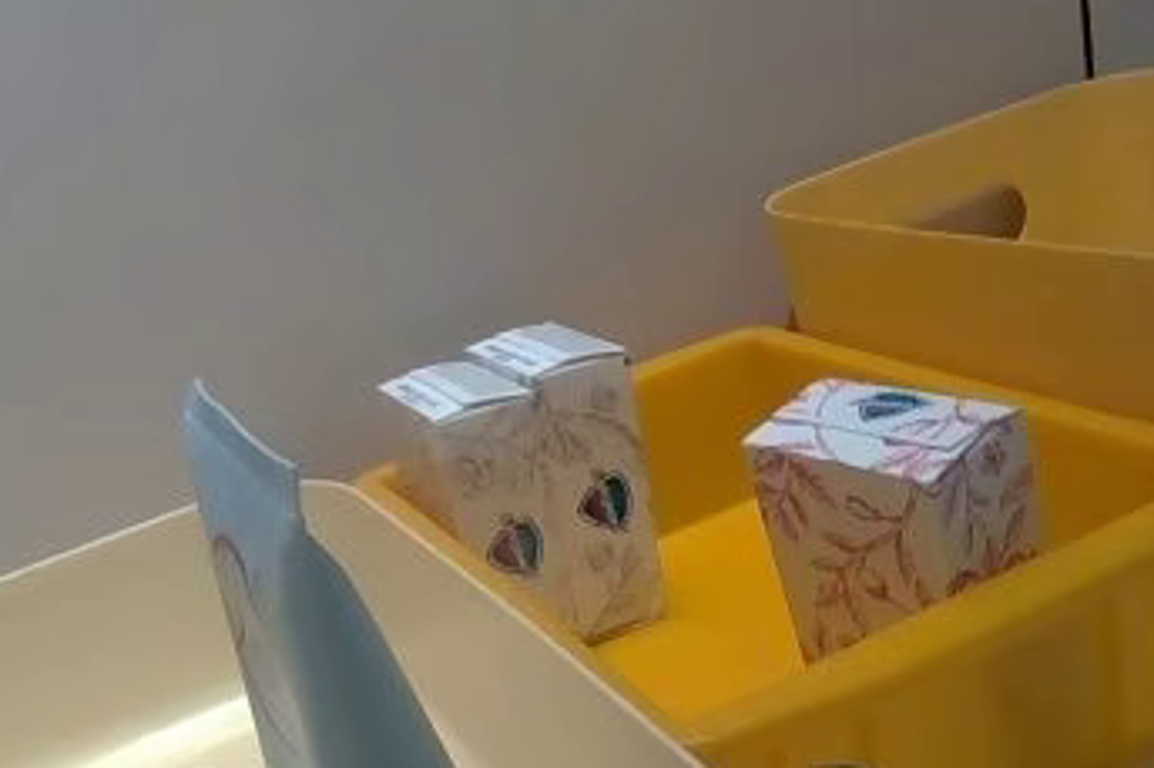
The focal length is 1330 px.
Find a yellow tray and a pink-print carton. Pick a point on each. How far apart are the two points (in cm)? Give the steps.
Yellow tray: at (1014, 692), depth ≈ 31.2 cm
Pink-print carton: at (897, 491), depth ≈ 30.3 cm
Difference in the image plane ≈ 5.6 cm
Depth difference = 31.2 - 30.3 = 0.9 cm
Total distance = √(difference in the image plane² + depth difference²) = √(5.6² + 0.9²) = 5.7 cm
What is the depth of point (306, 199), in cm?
46.3
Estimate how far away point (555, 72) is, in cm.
48.3
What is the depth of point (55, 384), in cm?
45.0
